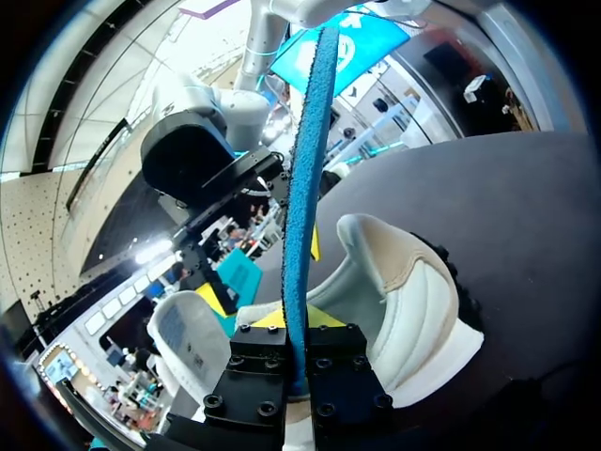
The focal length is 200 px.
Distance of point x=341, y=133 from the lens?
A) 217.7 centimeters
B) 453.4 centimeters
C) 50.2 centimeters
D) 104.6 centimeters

B

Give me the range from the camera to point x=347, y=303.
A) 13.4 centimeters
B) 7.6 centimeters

A

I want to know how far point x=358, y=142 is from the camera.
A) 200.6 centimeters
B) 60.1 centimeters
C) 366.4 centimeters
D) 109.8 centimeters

A

